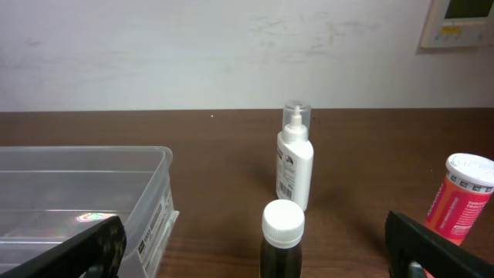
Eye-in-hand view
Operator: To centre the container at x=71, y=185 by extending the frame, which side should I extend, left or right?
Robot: left
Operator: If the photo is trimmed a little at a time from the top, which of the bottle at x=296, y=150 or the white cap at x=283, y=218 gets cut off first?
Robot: the bottle
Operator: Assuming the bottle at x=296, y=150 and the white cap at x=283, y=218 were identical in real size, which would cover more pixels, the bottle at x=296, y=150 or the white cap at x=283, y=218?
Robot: the white cap
